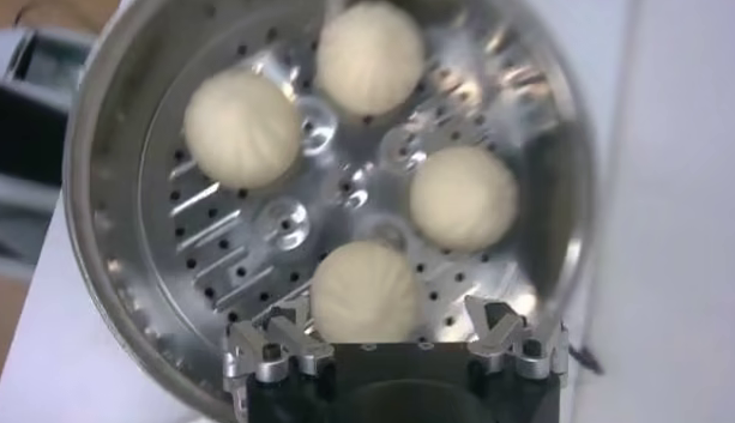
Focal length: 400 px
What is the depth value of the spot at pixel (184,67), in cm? 27.7 cm.
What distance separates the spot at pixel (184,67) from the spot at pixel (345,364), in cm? 23.7 cm.
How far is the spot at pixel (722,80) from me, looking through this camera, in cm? 42.7 cm.
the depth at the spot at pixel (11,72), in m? 0.858 m.
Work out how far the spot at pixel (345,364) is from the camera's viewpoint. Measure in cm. 15.0 cm.
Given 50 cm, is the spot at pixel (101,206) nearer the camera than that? Yep.
